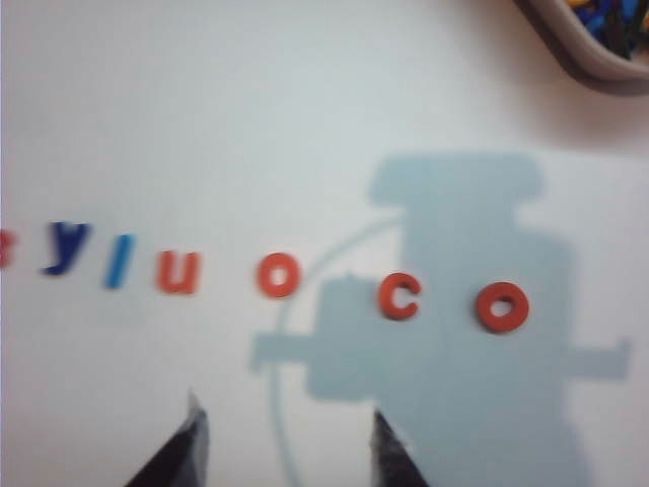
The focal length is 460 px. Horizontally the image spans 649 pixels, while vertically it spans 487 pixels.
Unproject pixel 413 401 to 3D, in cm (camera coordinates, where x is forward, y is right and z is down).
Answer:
(24.3, 4.4, 8.4)

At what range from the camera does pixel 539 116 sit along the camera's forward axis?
249 mm

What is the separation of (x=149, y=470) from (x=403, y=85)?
23.5cm

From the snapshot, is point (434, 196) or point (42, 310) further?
point (42, 310)

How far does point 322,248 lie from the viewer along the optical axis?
259 mm

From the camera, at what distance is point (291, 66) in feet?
0.90

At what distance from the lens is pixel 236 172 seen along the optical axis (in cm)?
27.1

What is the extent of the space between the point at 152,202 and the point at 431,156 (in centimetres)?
16.6

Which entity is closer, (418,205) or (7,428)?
(418,205)

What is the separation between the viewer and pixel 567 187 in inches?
9.56

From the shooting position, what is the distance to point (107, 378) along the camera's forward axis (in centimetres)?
26.9

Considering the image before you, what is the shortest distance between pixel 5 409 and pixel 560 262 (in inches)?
12.96

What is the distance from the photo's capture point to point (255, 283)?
0.26 meters

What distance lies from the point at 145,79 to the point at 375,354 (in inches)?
8.54

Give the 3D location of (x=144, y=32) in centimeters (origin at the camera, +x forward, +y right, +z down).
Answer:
(29.2, -11.7, -13.2)

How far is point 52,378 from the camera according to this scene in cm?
27.4

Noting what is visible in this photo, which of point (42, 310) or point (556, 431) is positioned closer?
point (556, 431)
